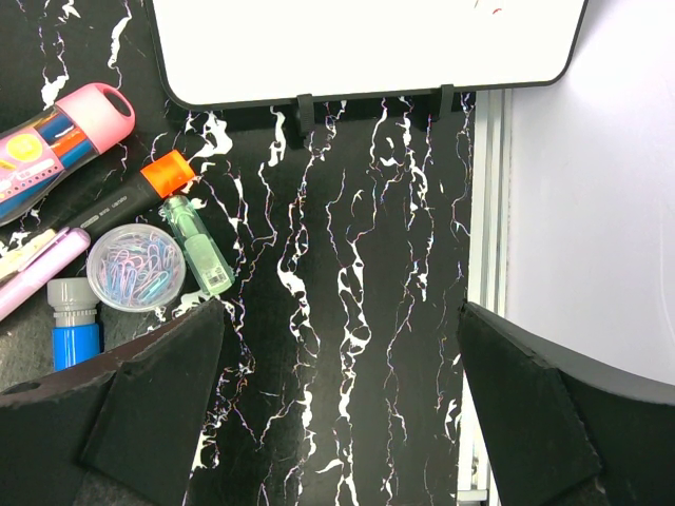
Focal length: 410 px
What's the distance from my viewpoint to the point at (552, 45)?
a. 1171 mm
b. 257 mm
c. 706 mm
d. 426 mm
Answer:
d.
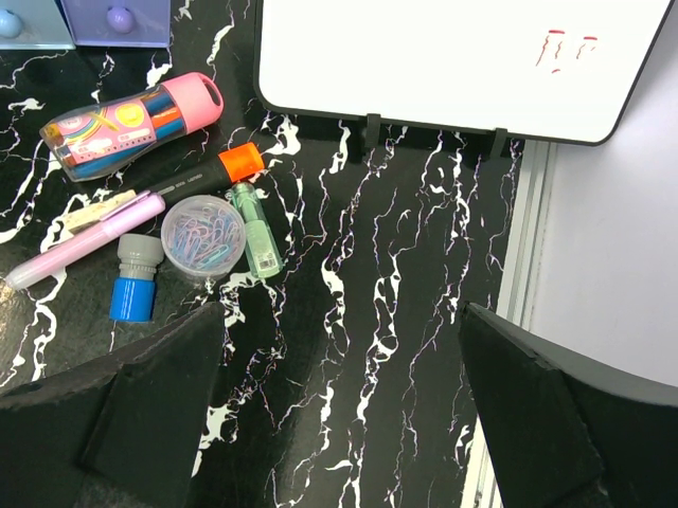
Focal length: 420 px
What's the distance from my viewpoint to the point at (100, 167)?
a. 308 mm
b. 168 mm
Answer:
a.
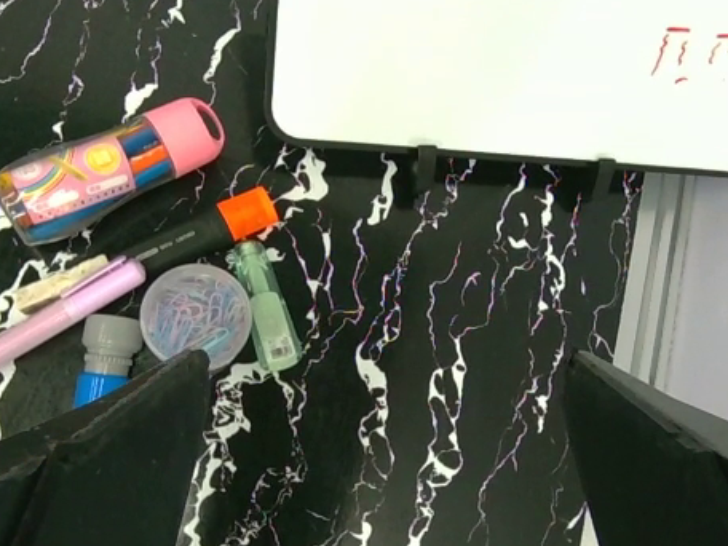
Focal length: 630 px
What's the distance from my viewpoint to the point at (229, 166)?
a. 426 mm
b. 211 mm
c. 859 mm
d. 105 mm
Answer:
a.
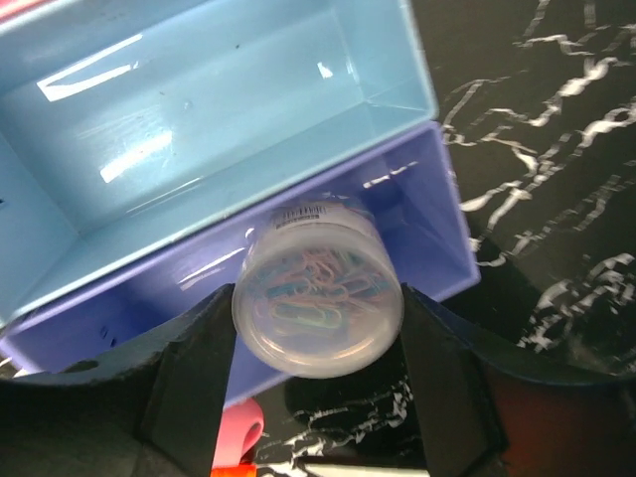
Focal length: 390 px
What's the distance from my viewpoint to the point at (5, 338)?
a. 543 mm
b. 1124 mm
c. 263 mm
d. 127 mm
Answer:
d.
